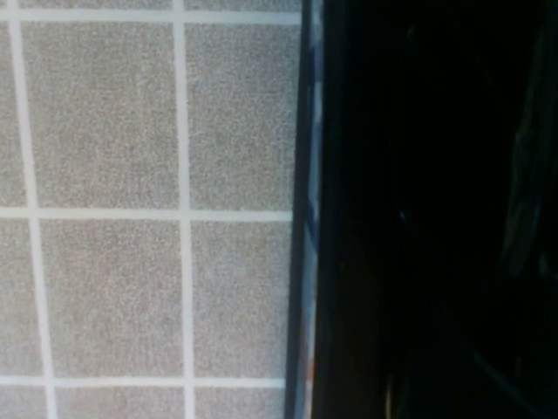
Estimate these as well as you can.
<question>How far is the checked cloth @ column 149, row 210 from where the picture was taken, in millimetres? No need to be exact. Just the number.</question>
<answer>138</answer>
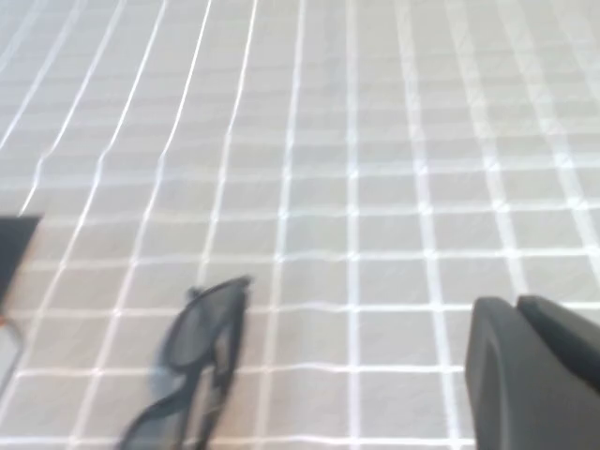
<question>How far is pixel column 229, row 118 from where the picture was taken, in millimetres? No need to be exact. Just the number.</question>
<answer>484</answer>
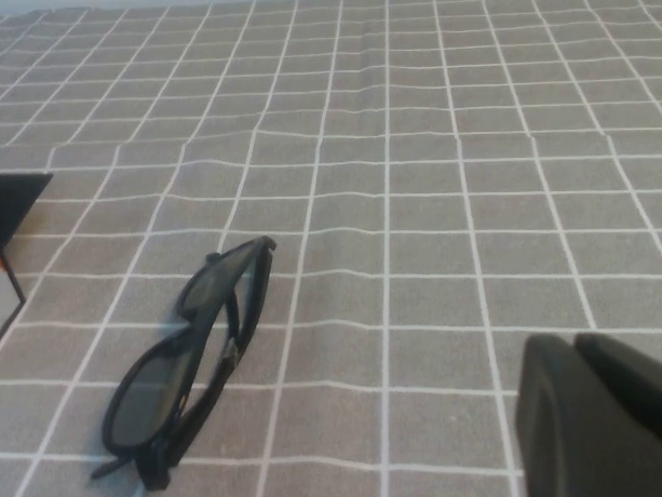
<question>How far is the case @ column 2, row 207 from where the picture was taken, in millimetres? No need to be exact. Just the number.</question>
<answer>358</answer>
